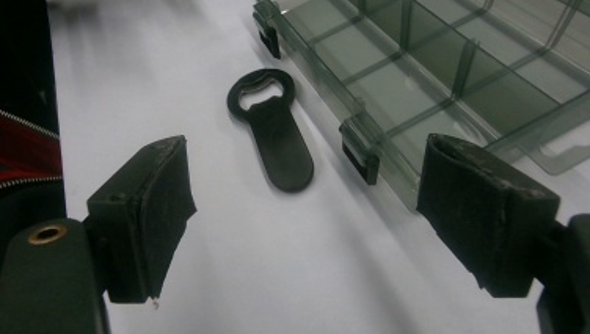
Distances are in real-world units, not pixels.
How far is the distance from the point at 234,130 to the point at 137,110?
3.43 inches

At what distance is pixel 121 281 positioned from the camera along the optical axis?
71 mm

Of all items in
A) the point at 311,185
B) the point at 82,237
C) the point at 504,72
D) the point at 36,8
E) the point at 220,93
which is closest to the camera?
the point at 82,237

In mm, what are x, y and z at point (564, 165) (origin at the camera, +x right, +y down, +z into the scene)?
(105, -1, 137)

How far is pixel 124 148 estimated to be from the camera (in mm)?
232

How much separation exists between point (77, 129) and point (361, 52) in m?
0.218

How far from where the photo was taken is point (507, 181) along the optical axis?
0.245 feet

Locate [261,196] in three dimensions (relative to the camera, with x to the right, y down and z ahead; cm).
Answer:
(-1.9, 1.6, 18.9)

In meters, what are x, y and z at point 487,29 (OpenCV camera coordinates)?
(0.122, -0.088, 0.220)

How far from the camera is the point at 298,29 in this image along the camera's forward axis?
0.842ft

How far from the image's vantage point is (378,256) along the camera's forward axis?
161 mm

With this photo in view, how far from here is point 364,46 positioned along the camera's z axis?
23.2cm

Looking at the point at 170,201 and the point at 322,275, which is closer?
the point at 170,201

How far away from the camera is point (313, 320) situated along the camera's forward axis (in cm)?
15.2

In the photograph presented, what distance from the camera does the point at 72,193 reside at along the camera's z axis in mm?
220

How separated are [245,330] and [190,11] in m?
0.271

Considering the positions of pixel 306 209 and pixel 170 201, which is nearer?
pixel 170 201

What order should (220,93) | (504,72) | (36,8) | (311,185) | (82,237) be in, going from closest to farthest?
(82,237), (504,72), (311,185), (220,93), (36,8)

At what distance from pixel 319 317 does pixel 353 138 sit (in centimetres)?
8.3

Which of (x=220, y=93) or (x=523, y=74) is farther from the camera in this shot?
(x=220, y=93)

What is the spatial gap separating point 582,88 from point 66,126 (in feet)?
1.112

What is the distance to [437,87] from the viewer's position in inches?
7.97

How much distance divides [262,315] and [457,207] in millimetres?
106
